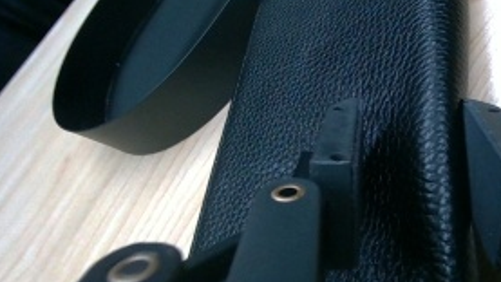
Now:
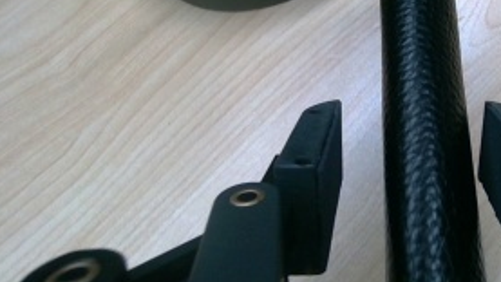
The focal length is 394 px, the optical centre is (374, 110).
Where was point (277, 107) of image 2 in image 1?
hidden
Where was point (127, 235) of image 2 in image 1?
out of view
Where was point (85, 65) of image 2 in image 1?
[47, 254]
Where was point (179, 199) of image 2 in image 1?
out of view
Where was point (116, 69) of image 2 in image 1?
[68, 252]
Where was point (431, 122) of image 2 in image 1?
moved
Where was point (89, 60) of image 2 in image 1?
[50, 246]
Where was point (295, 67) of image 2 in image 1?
hidden
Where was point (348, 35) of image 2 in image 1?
hidden
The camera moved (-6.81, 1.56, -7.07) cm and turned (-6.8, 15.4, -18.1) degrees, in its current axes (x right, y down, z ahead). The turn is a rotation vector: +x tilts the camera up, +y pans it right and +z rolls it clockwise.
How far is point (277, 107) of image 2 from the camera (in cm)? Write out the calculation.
Match in image 1: hidden, so can't triangulate
Depth ≈ 20.0 cm
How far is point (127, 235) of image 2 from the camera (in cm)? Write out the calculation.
Match in image 1: out of view, so can't triangulate
Depth ≈ 18.0 cm
